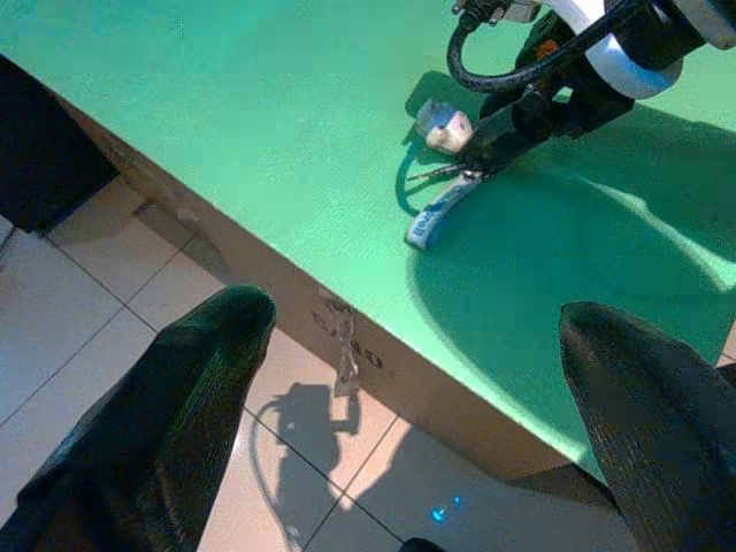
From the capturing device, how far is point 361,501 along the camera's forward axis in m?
0.699

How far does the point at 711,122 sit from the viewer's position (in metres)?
0.294

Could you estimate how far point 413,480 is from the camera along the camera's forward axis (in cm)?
71.1

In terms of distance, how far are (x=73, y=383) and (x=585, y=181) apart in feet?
2.764

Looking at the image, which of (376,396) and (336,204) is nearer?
(336,204)

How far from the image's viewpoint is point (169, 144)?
0.295m

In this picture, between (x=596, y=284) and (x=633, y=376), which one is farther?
(x=596, y=284)

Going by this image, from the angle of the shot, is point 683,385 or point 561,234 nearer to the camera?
point 683,385

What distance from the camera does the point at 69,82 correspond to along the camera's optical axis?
0.323m

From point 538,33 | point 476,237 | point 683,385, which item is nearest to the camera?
point 683,385

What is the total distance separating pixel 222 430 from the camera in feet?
0.267

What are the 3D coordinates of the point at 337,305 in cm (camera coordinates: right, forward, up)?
(-2.1, 26.9, -1.5)

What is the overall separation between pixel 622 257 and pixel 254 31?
29.6cm

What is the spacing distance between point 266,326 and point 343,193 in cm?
18.3

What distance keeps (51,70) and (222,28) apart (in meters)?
0.125

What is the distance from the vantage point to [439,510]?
27.29 inches

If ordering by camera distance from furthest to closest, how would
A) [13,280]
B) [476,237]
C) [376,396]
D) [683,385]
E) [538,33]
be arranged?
[13,280]
[376,396]
[476,237]
[538,33]
[683,385]

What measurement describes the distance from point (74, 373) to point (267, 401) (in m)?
0.339

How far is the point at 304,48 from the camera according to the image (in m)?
0.332

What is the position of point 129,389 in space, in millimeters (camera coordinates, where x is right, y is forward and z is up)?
(-34, 65, -15)

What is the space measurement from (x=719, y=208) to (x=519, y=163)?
116 mm

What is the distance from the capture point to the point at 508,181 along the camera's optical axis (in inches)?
10.91

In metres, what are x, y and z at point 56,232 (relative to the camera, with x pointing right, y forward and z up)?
(-0.618, 0.902, 0.091)
